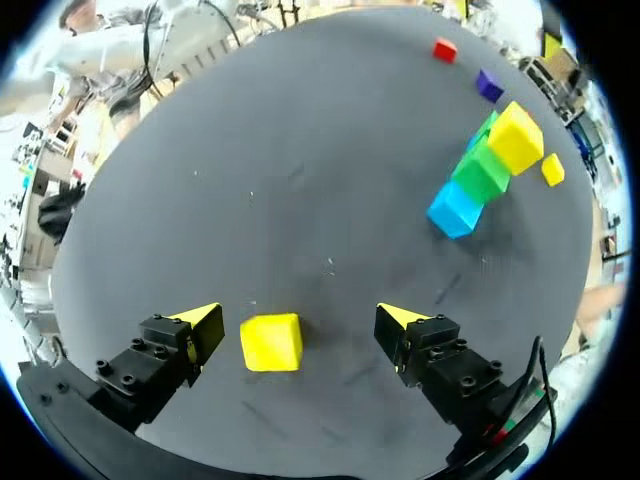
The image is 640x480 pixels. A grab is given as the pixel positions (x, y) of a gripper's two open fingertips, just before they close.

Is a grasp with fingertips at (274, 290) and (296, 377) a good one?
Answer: Yes

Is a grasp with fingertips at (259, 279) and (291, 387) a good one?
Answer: Yes

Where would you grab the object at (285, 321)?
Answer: [[235, 356], [329, 310]]

